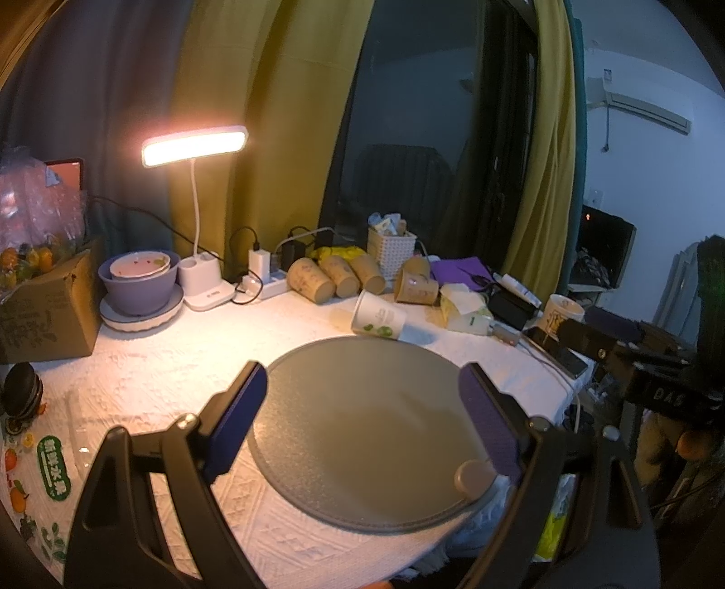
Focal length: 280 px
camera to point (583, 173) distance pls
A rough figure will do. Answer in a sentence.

I'd estimate 90 cm.

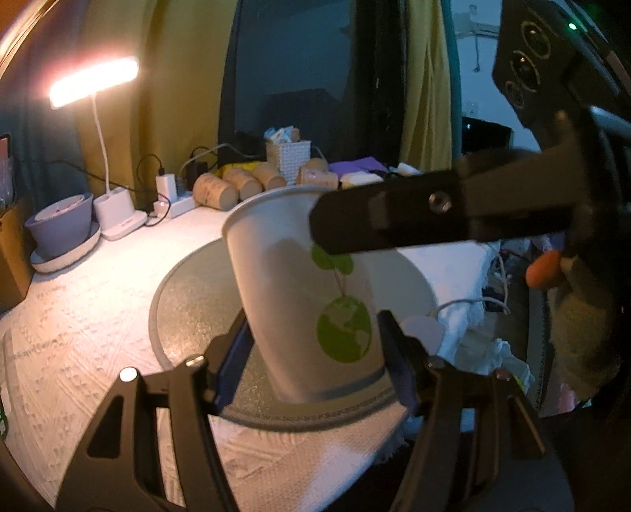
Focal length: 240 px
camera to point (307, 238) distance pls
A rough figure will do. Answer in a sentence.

I'd estimate 9 cm.

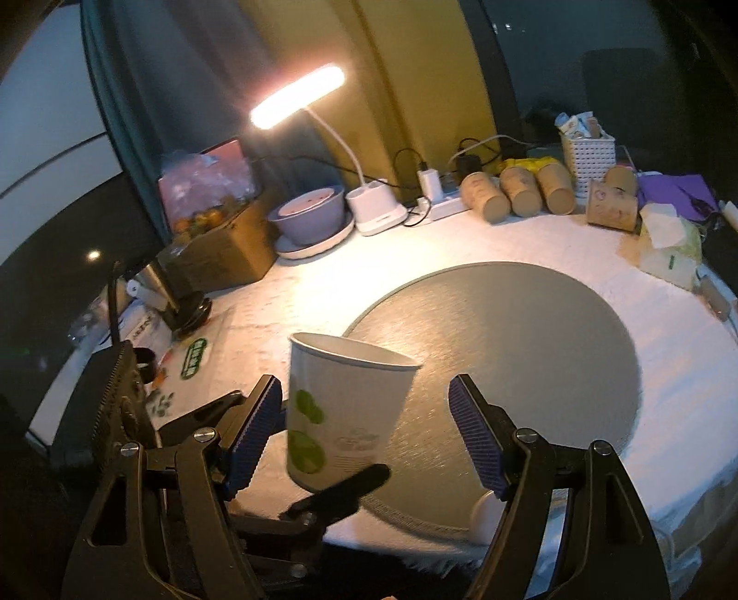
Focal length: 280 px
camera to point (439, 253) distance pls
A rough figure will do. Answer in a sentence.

I'd estimate 41 cm.

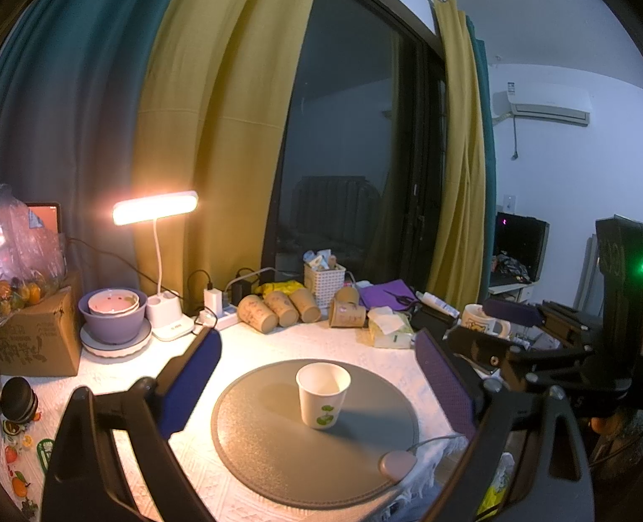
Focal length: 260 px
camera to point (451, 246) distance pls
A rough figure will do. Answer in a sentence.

I'd estimate 119 cm.

